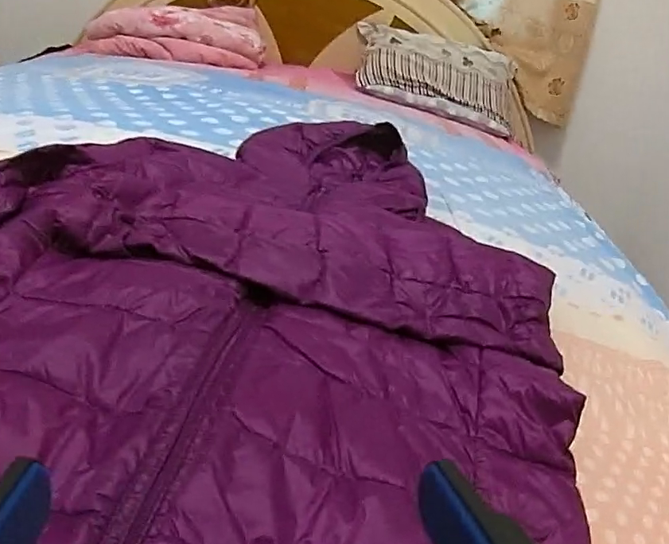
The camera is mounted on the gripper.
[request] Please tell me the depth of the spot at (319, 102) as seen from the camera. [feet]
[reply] Looks like 3.7 feet.
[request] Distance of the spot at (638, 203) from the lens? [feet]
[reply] 6.1 feet or so.
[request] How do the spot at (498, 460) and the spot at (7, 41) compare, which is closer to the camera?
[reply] The spot at (498, 460), I think.
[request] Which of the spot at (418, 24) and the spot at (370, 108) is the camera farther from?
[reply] That would be the spot at (418, 24).
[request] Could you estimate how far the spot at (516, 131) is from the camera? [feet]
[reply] Somewhere near 5.7 feet.
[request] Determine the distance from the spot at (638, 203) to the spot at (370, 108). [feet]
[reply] That's roughly 4.6 feet.
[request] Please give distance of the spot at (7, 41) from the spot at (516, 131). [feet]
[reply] Around 7.5 feet, point to point.
